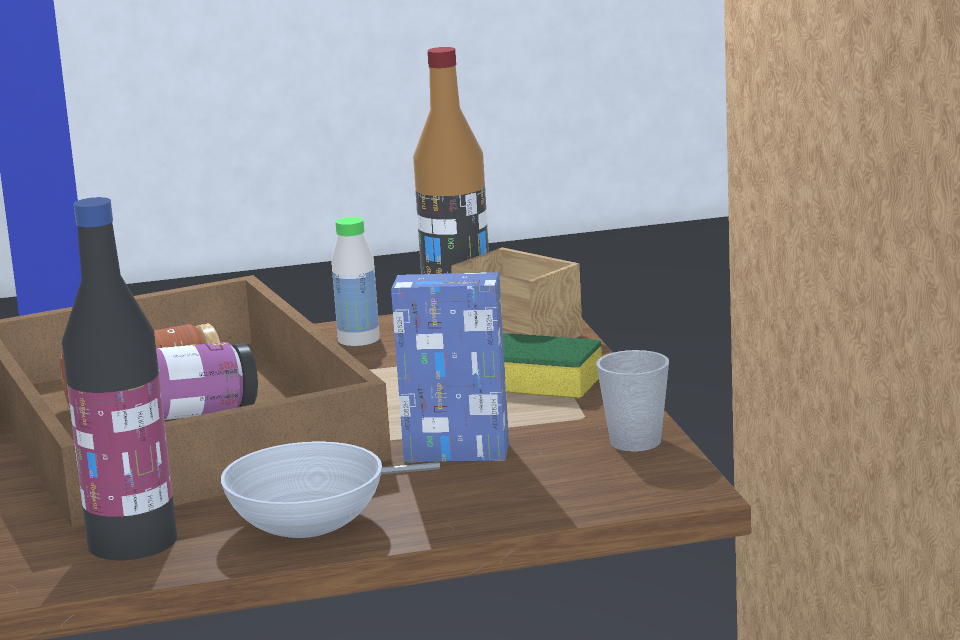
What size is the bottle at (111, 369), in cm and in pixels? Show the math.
True span ≈ 30.5 cm
Opposite edges: (91, 198), (134, 558)
Span in the image = √((134 − 91)² + (558 − 198)²) = 363 px
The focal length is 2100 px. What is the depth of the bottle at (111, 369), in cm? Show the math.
Distance from the camera = focal length × true span ÷ span in the image = 2100 × 30.5 ÷ 363 = 176.4 cm
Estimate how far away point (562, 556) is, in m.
1.774
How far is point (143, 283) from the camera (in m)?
4.951
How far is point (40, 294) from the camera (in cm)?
464.6
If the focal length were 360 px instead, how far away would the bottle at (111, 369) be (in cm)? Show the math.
Distance from the camera = focal length × true span ÷ span in the image = 360 × 30.5 ÷ 363 = 30.2 cm
